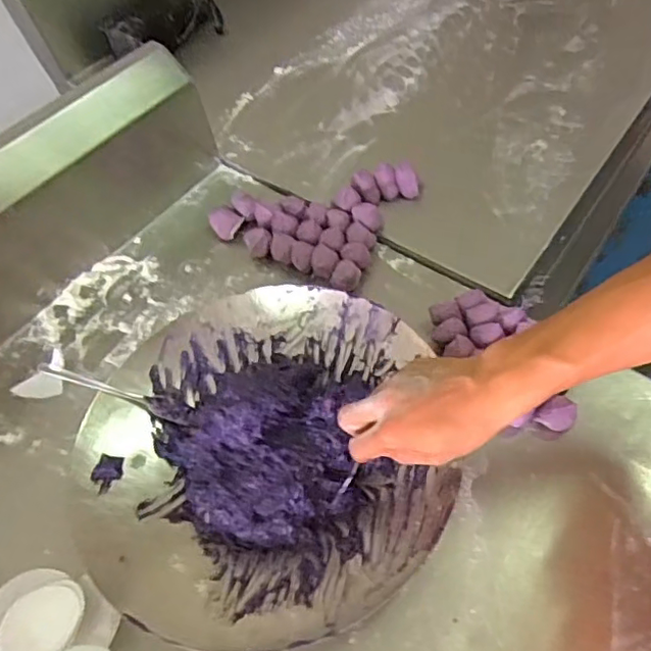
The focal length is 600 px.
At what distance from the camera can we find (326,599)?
45.6 centimetres

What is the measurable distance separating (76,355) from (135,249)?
145 millimetres

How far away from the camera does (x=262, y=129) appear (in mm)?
831

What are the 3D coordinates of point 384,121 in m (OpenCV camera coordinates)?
(0.084, -0.269, 0.803)

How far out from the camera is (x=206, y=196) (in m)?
0.772

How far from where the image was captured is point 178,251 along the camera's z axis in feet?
2.401

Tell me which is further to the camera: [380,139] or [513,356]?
[380,139]

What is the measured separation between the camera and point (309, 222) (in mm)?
701

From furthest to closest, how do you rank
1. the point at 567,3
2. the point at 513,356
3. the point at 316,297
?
the point at 567,3 > the point at 316,297 > the point at 513,356

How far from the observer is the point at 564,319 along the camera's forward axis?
385 mm

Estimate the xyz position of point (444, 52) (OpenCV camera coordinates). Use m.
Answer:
(0.183, -0.406, 0.889)

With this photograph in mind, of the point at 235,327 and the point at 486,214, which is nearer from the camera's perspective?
the point at 235,327

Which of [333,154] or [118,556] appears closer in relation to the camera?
[118,556]

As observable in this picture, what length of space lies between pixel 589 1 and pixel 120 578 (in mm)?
1052

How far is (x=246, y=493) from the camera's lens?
1.652 ft

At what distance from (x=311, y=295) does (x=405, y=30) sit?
22.12 inches

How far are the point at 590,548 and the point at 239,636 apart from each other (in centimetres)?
29.4

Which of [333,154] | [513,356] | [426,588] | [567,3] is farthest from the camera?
[567,3]

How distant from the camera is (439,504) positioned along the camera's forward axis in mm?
473

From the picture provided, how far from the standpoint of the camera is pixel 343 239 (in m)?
0.681

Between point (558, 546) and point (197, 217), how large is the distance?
0.539m

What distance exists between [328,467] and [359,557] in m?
0.079

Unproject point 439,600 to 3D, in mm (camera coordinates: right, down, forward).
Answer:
(97, 229, 482)
